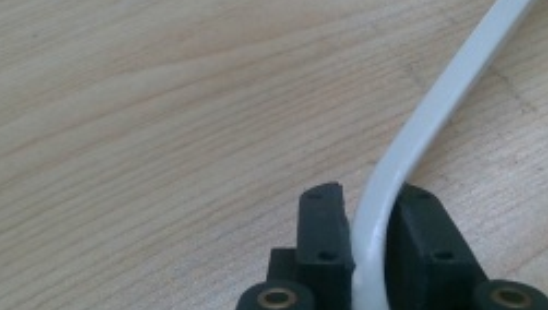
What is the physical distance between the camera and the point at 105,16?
0.534 feet

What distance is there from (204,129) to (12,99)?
61mm

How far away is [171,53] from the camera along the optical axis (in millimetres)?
152

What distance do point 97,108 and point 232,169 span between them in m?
0.05

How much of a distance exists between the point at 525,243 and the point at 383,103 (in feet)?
0.17

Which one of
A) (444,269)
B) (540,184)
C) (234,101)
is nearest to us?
(444,269)

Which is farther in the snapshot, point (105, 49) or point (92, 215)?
point (105, 49)

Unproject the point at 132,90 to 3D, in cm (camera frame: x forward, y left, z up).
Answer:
(14.6, 4.1, 1.9)

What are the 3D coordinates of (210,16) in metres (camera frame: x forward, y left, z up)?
(0.157, 0.020, 0.044)

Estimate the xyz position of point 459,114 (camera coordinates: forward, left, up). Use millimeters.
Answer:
(127, -51, 11)

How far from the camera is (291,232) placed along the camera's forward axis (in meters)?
0.12

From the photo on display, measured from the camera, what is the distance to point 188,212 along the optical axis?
12.4 centimetres

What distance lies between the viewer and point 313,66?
0.467ft

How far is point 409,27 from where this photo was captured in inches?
5.69

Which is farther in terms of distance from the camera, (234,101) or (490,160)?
(234,101)

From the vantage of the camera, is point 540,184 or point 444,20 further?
point 444,20

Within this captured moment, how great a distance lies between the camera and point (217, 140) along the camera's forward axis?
0.13 meters

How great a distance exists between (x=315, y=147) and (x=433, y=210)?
0.05 meters

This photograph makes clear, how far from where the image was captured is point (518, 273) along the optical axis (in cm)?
10.4

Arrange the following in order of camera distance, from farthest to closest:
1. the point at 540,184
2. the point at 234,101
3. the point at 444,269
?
the point at 234,101, the point at 540,184, the point at 444,269

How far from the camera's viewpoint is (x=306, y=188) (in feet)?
0.40

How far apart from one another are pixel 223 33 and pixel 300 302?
104 mm
